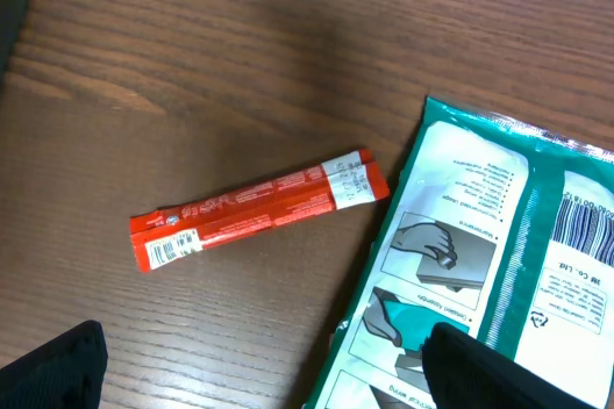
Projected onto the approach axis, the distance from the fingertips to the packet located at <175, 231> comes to 12.5cm.
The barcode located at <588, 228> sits 20.9cm from the gripper's fingertips.
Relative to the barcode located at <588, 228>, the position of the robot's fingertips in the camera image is lower.
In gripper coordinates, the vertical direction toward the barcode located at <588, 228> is down.
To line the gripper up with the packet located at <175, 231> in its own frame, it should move 5.1cm left and 3.9cm down.
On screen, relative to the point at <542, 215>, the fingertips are lower.
